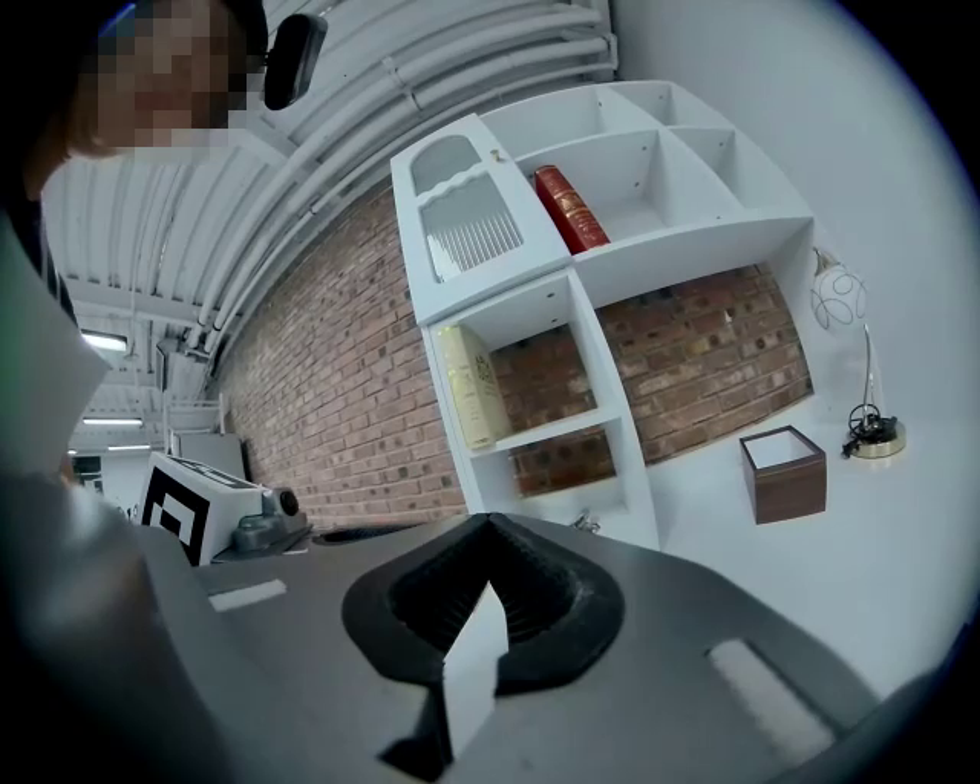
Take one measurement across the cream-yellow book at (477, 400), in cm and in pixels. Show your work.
True span ≈ 22.0 cm
Edges: (455, 324), (491, 445)
Span in the image = sqrt((491 - 455)^2 + (445 - 324)^2) = 126 px
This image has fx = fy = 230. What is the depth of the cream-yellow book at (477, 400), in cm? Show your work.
Distance from the camera = focal length * true span / span in the image = 230 * 22.0 / 126 = 40.2 cm
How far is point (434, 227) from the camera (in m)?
0.44
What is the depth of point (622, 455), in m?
0.39
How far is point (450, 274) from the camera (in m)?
0.41
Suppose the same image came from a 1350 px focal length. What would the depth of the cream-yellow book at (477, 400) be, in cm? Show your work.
Distance from the camera = focal length * true span / span in the image = 1350 * 22.0 / 126 = 235.7 cm
